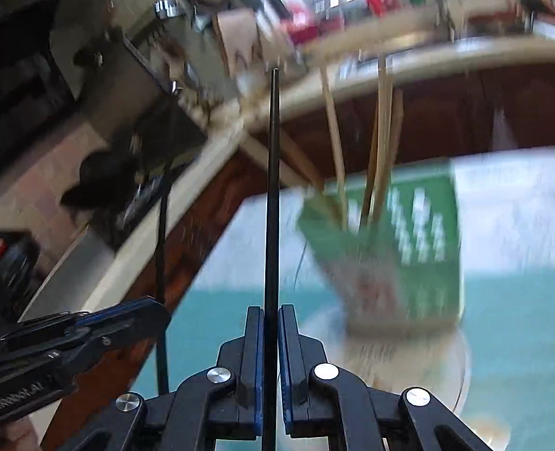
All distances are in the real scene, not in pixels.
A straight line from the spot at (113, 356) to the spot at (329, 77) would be 0.967 m long.
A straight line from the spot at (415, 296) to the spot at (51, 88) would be 1.290 m long.
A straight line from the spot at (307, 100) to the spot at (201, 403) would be 0.827 m long.
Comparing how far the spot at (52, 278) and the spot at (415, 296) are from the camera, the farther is the spot at (52, 278).
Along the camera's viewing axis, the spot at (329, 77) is 0.871 m out.
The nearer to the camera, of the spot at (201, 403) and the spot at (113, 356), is the spot at (201, 403).
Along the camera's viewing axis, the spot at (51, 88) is 0.801 m out.
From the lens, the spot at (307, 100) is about 0.780 m away.
